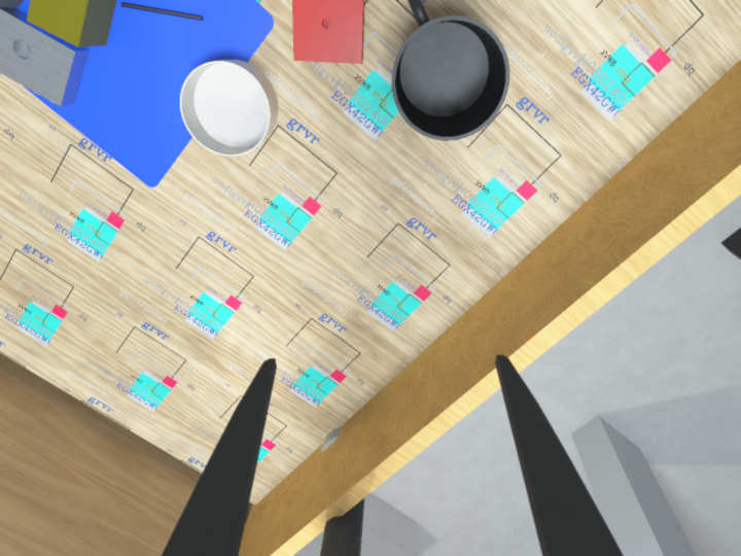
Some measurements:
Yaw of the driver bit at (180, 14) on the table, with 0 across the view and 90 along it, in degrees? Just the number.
9
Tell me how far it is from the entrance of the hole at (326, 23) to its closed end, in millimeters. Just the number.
8
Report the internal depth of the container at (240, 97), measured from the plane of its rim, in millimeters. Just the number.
30
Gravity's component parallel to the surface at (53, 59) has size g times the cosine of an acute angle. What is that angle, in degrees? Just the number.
90
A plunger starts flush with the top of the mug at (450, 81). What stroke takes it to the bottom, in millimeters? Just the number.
96
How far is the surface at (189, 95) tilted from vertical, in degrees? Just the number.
3
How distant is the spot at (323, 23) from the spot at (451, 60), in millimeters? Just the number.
126
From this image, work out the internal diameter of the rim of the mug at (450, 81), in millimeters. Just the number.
87
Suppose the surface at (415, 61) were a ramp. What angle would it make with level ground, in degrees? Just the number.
0
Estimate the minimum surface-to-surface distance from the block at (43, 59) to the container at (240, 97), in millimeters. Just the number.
110
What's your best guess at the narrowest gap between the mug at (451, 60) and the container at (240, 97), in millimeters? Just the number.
122
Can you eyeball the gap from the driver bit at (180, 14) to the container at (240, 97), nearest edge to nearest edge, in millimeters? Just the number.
38
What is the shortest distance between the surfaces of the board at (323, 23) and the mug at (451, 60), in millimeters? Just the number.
34
